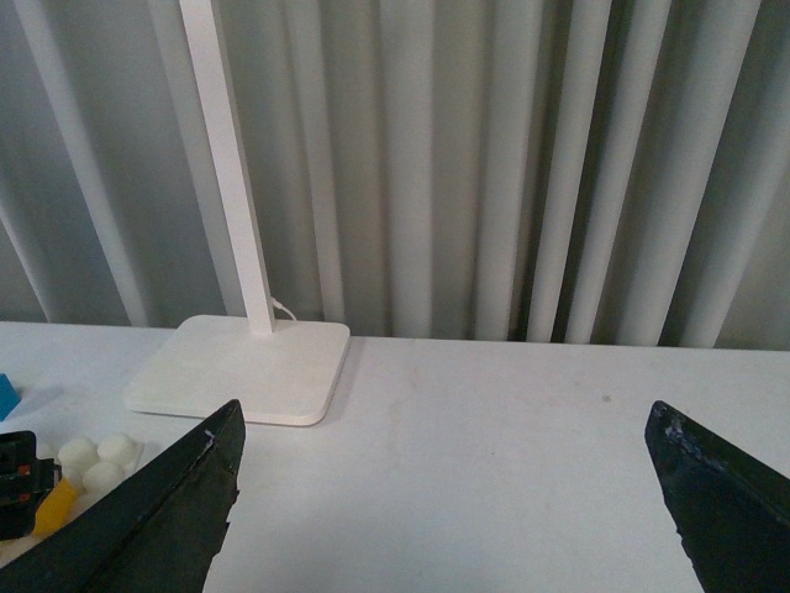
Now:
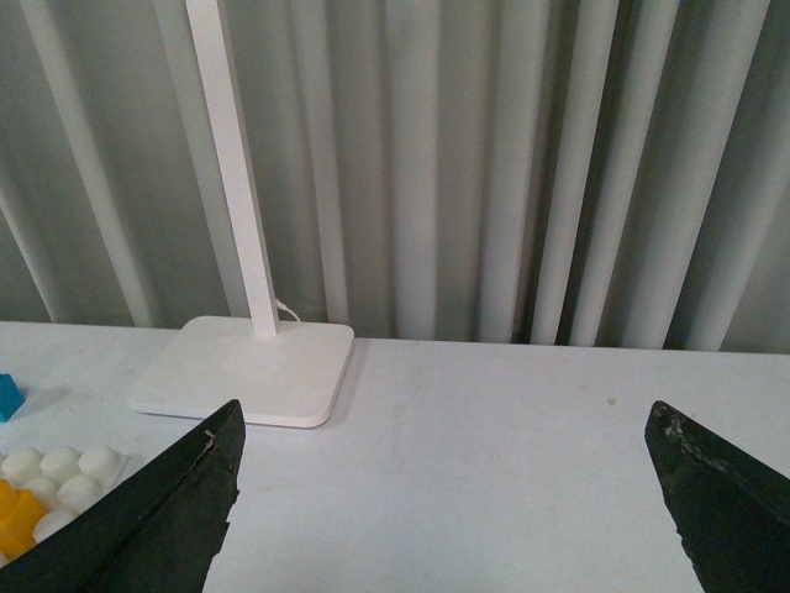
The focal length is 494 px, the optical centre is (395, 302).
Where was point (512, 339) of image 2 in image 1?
[508, 336]
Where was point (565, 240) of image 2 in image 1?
[560, 238]
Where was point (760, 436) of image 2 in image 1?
[754, 432]
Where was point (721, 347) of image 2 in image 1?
[715, 344]
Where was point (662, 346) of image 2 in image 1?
[657, 343]
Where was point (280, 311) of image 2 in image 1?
[276, 310]
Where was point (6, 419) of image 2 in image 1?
[2, 418]
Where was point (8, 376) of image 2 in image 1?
[3, 375]
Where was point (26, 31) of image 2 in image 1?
[20, 30]
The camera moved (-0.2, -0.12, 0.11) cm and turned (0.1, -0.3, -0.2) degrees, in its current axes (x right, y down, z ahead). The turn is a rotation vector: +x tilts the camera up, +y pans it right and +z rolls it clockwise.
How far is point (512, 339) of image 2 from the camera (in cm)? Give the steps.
Match in image 1: (508, 336)
Lens distortion: small
Corrected for the turn = (508, 336) rotated by (-0.1, 0.3, 0.2) degrees = (511, 337)
Disparity in y = 337 − 339 = -2 px, too small to triangulate
Depth ≈ 63.1 cm
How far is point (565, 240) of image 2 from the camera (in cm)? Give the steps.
Match in image 1: (560, 238)
Lens distortion: small
Corrected for the turn = (560, 238) rotated by (-0.1, 0.3, 0.2) degrees = (563, 239)
Disparity in x = 563 − 565 = -2 px, too small to triangulate
Depth ≈ 52.7 cm
